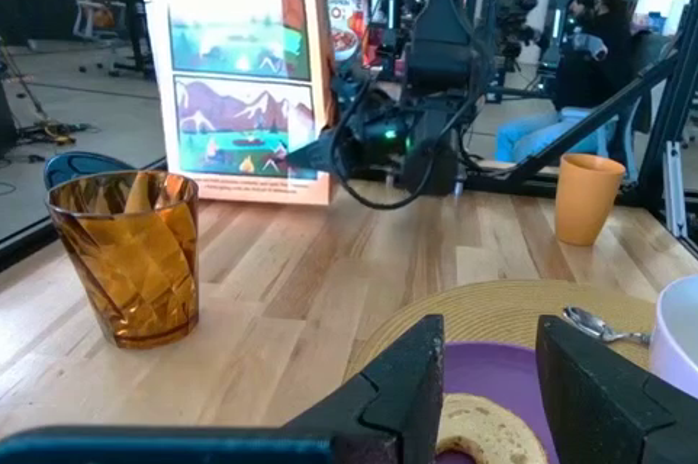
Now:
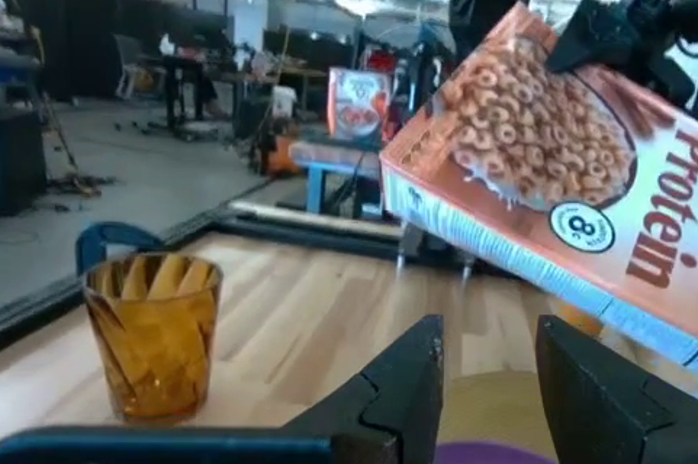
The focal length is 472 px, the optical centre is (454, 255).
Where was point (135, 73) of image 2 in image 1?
[92, 8]
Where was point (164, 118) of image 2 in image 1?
[131, 57]
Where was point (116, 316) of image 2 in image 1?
[88, 234]
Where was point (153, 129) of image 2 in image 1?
[120, 70]
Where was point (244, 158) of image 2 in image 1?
hidden
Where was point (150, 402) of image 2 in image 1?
[139, 324]
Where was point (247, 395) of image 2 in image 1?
[240, 313]
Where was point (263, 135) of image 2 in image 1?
hidden
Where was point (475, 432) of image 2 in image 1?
[472, 336]
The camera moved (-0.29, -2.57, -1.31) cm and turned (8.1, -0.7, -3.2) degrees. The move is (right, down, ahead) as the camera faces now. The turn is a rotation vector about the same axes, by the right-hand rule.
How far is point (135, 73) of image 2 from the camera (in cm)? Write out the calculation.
Same point in image 1: (92, 8)
Lens distortion: small
Without the rotation = (92, 8) rotated by (-8.1, 0.7, 3.2) degrees = (135, 72)
Disparity in y = 72 - 73 = -1 px, too small to triangulate
Estimated depth ≈ 515.8 cm
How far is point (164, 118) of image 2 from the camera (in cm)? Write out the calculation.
Same point in image 1: (131, 57)
Lens distortion: small
Without the rotation = (131, 57) rotated by (-8.1, 0.7, 3.2) degrees = (164, 117)
Disparity in y = 117 - 118 = -1 px, too small to triangulate
Estimated depth ≈ 540.6 cm
